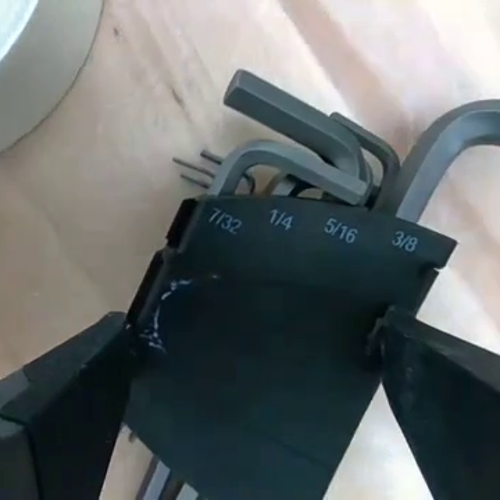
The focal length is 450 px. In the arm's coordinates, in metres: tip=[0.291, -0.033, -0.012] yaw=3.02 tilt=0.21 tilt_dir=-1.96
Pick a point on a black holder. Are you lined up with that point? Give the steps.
Black holder: pixel (286, 320)
Going straight down, the gripper lands at: (261, 332)
Gap right in the image ≈ 0.003 m
Gap up in the image ≈ 0.007 m
Image right, in the arm's axes = (cos(yaw), sin(yaw)) = (cos(3.02), sin(3.02)) = (-0.993, 0.121)
Image up, in the arm's axes = (-sin(yaw), cos(yaw)) = (-0.121, -0.993)
Move = gap right * image right + gap up * image up = 0.003 * (-0.993, 0.121) + 0.007 * (-0.121, -0.993) = (-0.004, -0.007) m
Goal = tip + move = (0.291, -0.033) + (-0.004, -0.007) = (0.287, -0.040) m
Length of the move = sqrt((-0.004)^2 + (-0.007)^2) = 0.008 m
Lined up (within 0.02 m)? 0.008 < 0.02, so yes
